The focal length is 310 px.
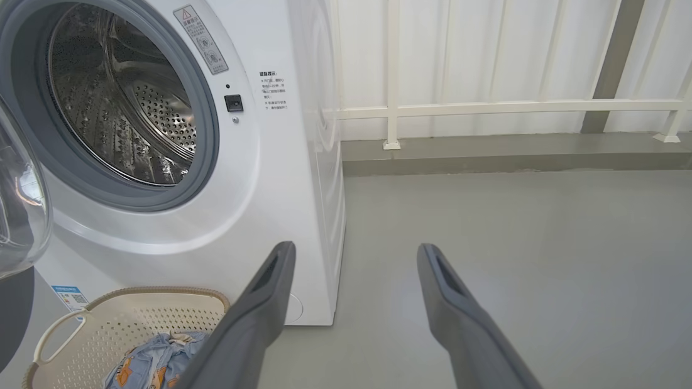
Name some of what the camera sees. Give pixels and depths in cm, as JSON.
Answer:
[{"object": "white railing", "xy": [510, 109], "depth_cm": 116.1}]

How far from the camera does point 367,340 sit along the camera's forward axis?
591 millimetres

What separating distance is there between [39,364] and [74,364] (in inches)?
2.32

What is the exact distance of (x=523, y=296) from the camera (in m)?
0.656

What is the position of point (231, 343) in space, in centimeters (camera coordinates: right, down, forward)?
(-2.4, 3.2, 6.5)

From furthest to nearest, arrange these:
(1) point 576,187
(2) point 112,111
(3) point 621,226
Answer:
(1) point 576,187 → (3) point 621,226 → (2) point 112,111

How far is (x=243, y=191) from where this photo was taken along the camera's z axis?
473 mm

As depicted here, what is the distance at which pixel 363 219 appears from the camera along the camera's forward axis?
97.4 centimetres

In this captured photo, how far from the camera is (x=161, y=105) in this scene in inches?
27.58

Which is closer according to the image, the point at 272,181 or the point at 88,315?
the point at 272,181

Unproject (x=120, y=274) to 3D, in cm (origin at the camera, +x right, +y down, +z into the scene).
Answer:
(-41.5, 14.9, 56.0)

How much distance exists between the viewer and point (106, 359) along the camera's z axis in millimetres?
540

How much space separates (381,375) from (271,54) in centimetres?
52.7

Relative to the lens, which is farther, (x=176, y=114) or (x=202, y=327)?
(x=176, y=114)

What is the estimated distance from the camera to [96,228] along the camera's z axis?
0.525 meters

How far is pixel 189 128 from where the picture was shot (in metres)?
0.731

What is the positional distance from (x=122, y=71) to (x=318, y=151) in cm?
50.1

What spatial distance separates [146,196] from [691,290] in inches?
43.31
